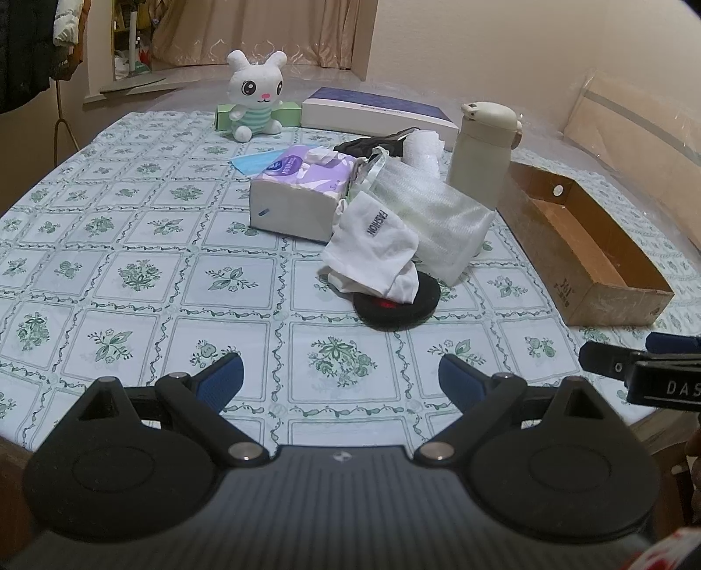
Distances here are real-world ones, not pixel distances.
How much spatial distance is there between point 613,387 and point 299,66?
7.088ft

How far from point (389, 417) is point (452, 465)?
17.9 cm

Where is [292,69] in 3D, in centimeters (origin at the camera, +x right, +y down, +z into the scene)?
(-28.8, -121.9, 161.3)

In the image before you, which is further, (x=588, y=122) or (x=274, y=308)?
(x=588, y=122)

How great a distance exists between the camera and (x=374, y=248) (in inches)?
11.93

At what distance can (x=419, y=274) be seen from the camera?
0.321 metres

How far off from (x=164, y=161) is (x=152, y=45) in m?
1.976

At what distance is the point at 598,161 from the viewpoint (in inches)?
45.63

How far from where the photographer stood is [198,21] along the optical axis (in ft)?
4.945

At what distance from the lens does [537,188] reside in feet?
1.787

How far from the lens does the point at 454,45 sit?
47.38 inches

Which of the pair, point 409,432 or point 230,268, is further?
point 230,268

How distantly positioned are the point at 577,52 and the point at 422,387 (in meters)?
2.062

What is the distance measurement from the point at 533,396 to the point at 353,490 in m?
0.065

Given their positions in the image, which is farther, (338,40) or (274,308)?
(338,40)

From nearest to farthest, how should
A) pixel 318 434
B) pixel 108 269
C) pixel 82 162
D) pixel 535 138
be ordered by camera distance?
pixel 318 434
pixel 108 269
pixel 82 162
pixel 535 138

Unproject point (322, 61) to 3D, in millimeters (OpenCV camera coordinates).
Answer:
(-127, -1414, 1788)

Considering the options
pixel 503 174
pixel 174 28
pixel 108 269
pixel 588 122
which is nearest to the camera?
pixel 108 269

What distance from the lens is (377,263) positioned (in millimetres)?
299

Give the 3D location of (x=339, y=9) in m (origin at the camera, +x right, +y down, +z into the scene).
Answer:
(-0.018, -1.685, 1.539)

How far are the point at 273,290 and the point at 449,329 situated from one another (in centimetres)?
16.8

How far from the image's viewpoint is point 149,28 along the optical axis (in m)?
1.398

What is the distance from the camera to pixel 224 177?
0.458 metres
